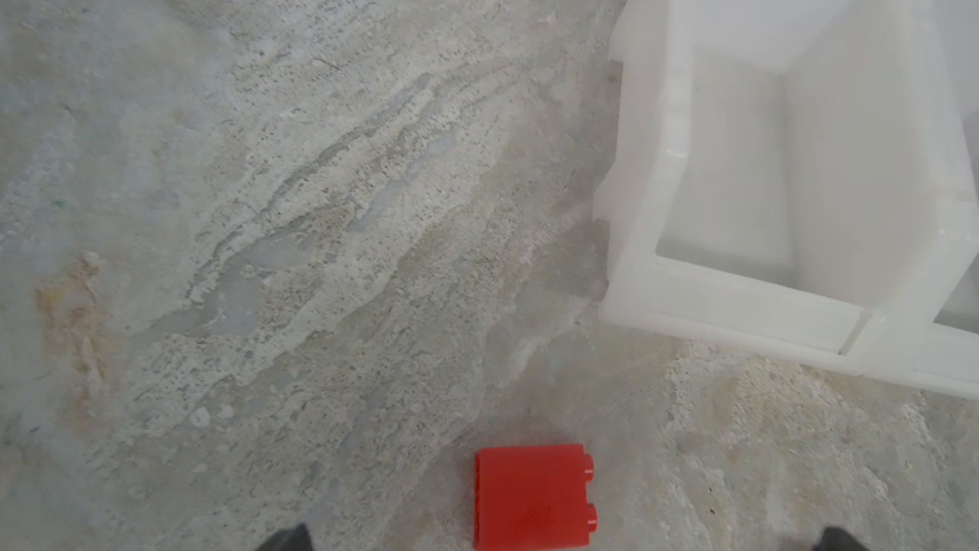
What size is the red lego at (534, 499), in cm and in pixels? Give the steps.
Real span ≈ 3.9 cm
Opposite edges: (475, 502), (586, 497)
Apparent span = √((586 - 475)² + (502 - 497)²) = 111 px
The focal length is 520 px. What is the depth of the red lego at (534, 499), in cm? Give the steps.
Depth = focal length × real span / apparent span = 520 × 3.9 / 111 = 18.3 cm
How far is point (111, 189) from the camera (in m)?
0.193
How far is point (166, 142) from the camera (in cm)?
20.4
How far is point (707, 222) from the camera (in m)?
0.259
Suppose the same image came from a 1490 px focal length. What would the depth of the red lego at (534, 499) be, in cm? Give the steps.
Depth = focal length × real span / apparent span = 1490 × 3.9 / 111 = 52.4 cm
